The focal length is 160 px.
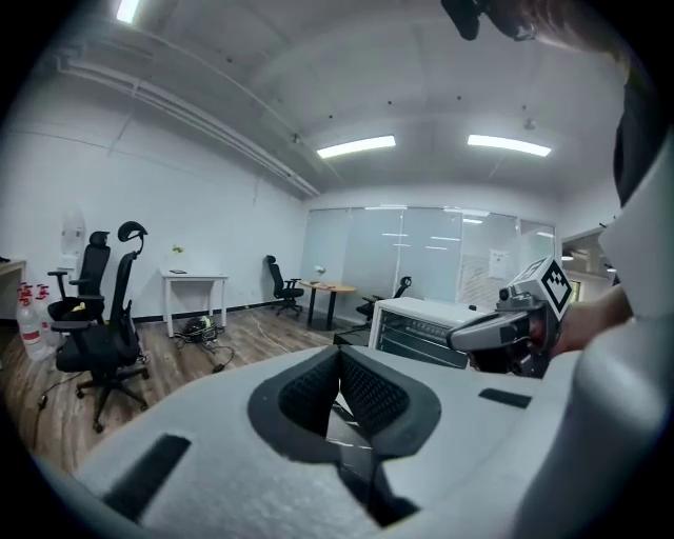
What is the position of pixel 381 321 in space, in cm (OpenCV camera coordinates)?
(16.7, 19.9, 56.7)

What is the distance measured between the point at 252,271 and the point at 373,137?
9.903 ft

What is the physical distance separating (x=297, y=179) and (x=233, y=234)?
5.361ft

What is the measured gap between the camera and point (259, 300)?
307.0 centimetres

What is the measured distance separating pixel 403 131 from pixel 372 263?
2568 millimetres

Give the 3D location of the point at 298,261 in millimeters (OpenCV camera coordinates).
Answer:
(-963, -176, 3906)

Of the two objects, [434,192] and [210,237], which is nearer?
[210,237]

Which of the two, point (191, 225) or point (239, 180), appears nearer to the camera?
point (191, 225)

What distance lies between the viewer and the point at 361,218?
3.189m

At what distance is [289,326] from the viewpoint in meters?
2.426

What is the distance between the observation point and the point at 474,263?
87.52 inches

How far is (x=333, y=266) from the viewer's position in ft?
11.249

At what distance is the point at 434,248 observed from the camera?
2553 millimetres

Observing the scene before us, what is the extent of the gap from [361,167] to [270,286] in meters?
3.344

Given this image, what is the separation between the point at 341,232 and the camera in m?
3.375

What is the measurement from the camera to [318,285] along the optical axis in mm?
2415

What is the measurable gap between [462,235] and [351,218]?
218.5 cm

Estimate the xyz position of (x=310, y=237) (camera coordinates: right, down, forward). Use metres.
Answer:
(-0.650, -0.756, 3.765)

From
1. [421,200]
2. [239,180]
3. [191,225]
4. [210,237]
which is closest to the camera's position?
[191,225]

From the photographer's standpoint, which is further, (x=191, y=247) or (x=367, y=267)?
(x=367, y=267)

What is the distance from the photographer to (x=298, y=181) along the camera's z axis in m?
3.019

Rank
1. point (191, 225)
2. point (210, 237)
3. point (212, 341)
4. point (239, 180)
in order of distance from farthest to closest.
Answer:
point (239, 180), point (210, 237), point (191, 225), point (212, 341)

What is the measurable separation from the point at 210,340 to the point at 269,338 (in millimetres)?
744
